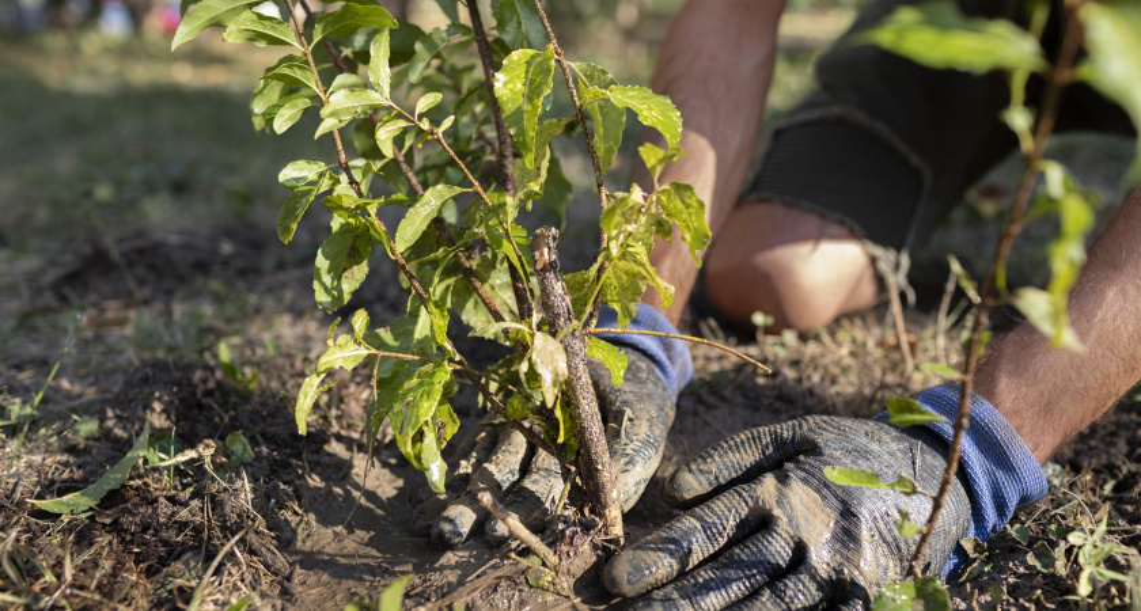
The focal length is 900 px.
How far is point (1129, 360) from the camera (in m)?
0.53
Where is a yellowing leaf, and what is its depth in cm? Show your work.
Pixel: (102, 482)
Edges: (52, 512), (150, 433)
Apparent span = sqrt((150 - 52)**2 + (512 - 433)**2) = 126 px
Real span ~ 7.4 cm
Distance = focal length * real span / apparent span = 900 * 7.4 / 126 = 52.9 cm
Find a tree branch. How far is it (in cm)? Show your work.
Pixel: (577, 384)
Edges: (542, 227), (618, 537)
Apparent span = sqrt((618 - 542)**2 + (537 - 227)**2) = 319 px
Real span ~ 17.0 cm
Distance = focal length * real span / apparent span = 900 * 17.0 / 319 = 48.0 cm
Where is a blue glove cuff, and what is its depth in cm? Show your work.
Pixel: (985, 465)
Edges: (956, 383), (1004, 524)
Apparent span = sqrt((1004 - 956)**2 + (524 - 383)**2) = 149 px
Real span ~ 8.6 cm
Distance = focal length * real span / apparent span = 900 * 8.6 / 149 = 51.9 cm
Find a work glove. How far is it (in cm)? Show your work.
Pixel: (539, 471)
Edges: (433, 537), (689, 357)
Apparent span = sqrt((689 - 433)**2 + (537 - 357)**2) = 313 px
Real span ~ 19.3 cm
Distance = focal length * real span / apparent span = 900 * 19.3 / 313 = 55.5 cm
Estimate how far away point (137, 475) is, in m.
0.55
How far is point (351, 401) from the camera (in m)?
0.66
